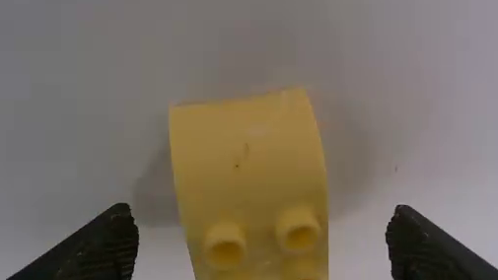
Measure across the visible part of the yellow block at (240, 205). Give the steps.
Physical size: about 3.0 cm
Endpoints: (180, 215), (325, 193)
Apparent size = sqrt((325 - 180)^2 + (215 - 193)^2) = 147 px
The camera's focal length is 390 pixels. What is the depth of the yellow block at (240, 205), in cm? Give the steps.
Distance = focal length * physical size / apparent size = 390 * 3.0 / 147 = 8.0 cm
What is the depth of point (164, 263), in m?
0.110
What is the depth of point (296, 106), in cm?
8.5
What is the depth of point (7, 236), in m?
0.097
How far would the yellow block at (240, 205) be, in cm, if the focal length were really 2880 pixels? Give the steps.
Distance = focal length * physical size / apparent size = 2880 * 3.0 / 147 = 58.8 cm
